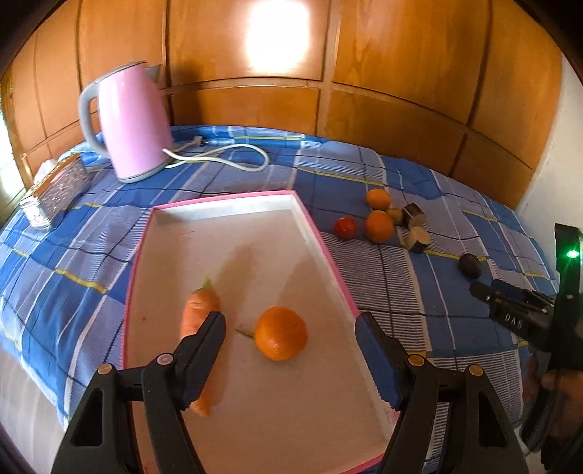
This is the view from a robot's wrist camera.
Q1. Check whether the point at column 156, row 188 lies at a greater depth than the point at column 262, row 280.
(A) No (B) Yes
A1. B

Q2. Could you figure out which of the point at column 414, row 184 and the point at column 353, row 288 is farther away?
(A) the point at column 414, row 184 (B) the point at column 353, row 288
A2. A

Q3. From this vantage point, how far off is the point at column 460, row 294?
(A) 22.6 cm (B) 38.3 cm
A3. A

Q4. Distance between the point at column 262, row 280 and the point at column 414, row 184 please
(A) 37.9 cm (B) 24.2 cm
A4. A

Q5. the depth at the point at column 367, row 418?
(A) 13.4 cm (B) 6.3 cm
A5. A

